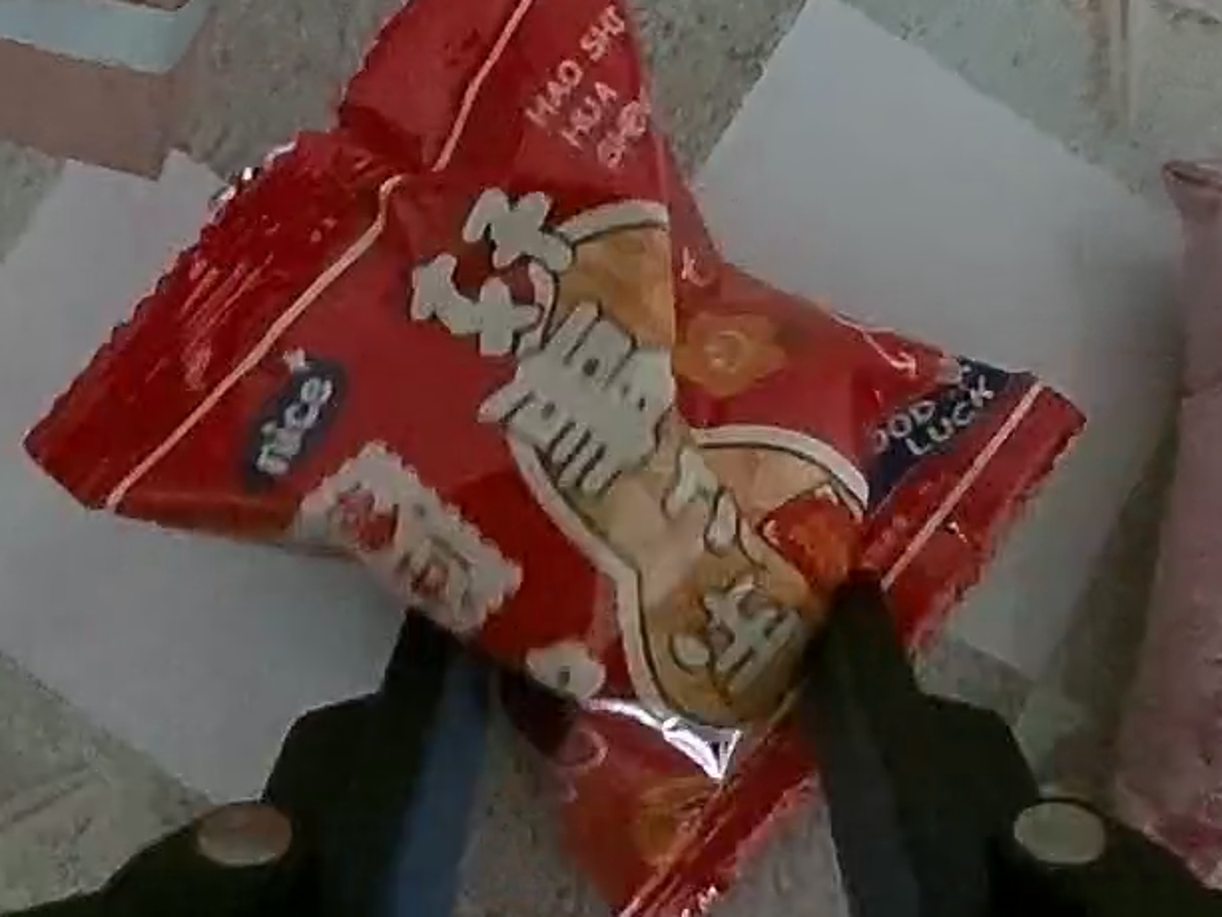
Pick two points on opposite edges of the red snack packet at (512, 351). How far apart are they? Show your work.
Actual span ≈ 6.4 cm
Edges: (274, 155), (824, 607)
Span in pixels = √((824 − 274)² + (607 − 155)²) = 712 px
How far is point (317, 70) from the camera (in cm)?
14.4
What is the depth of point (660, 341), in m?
0.10
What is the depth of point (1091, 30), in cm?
15.6
